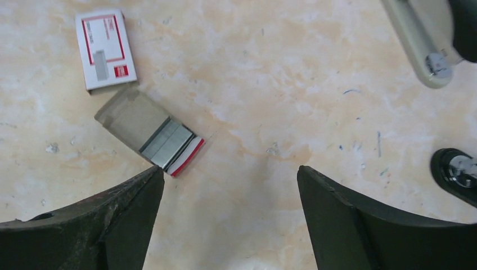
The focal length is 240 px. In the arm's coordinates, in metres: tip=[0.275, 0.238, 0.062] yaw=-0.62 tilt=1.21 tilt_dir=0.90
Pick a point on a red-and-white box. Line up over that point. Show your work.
Red-and-white box: at (104, 50)
Spot straight below the gripper: (225, 182)
Error right in the image ≈ -0.101 m
Error up in the image ≈ 0.101 m
Image right, in the arm's axes = (cos(yaw), sin(yaw)) = (cos(-0.62), sin(-0.62)) = (0.814, -0.581)
Image up, in the arm's axes = (-sin(yaw), cos(yaw)) = (0.581, 0.814)
Move = error right * image right + error up * image up = -0.101 * (0.814, -0.581) + 0.101 * (0.581, 0.814) = (-0.024, 0.141) m
Target = tip + move = (0.275, 0.238) + (-0.024, 0.141) = (0.251, 0.379) m
Length of the move = sqrt((-0.024)^2 + 0.141^2) = 0.143 m
Lined up before moving (within 0.02 m)? 0.143 >= 0.02, so no
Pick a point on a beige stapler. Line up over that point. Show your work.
Beige stapler: at (434, 23)
Spot straight below the gripper: (225, 182)
Error right in the image ≈ 0.194 m
Error up in the image ≈ 0.146 m
Image right, in the arm's axes = (cos(yaw), sin(yaw)) = (cos(-0.62), sin(-0.62)) = (0.814, -0.581)
Image up, in the arm's axes = (-sin(yaw), cos(yaw)) = (0.581, 0.814)
Move = error right * image right + error up * image up = 0.194 * (0.814, -0.581) + 0.146 * (0.581, 0.814) = (0.243, 0.006) m
Target = tip + move = (0.275, 0.238) + (0.243, 0.006) = (0.518, 0.244) m
Length of the move = sqrt(0.243^2 + 0.006^2) = 0.243 m
Lined up before moving (within 0.02 m)? 0.243 >= 0.02, so no
